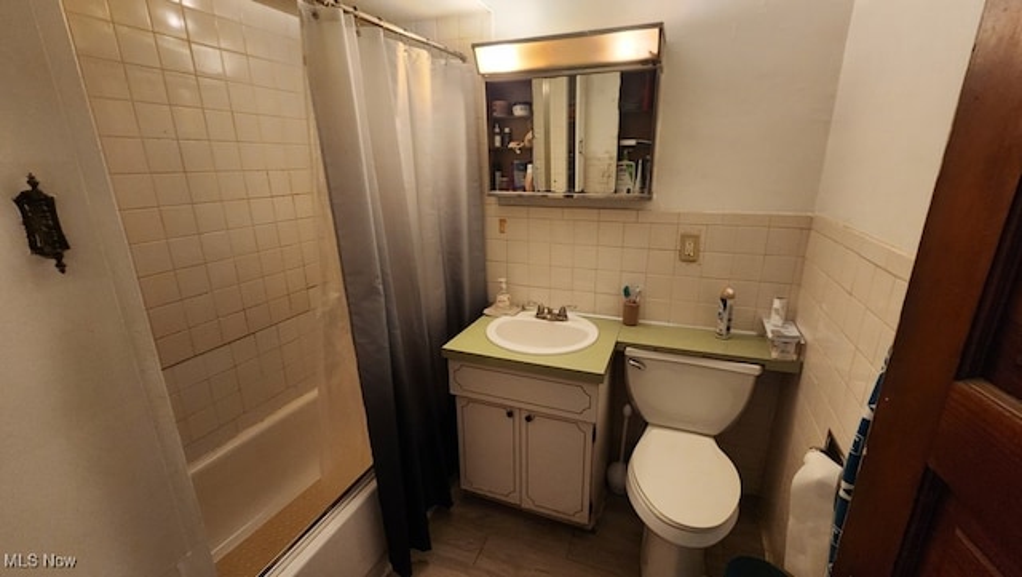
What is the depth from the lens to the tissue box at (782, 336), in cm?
149.9
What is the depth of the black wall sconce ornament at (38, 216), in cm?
57.2
